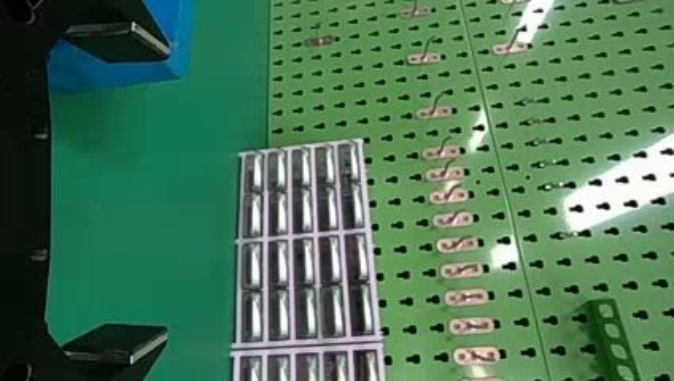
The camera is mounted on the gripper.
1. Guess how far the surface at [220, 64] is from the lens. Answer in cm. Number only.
56.2
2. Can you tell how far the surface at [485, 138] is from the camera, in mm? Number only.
732
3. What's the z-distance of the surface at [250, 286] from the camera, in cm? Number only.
53.1
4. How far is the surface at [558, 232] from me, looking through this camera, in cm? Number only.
65.2
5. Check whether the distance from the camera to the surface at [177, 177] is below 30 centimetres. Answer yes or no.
no
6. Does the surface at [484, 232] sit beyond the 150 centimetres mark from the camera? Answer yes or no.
no
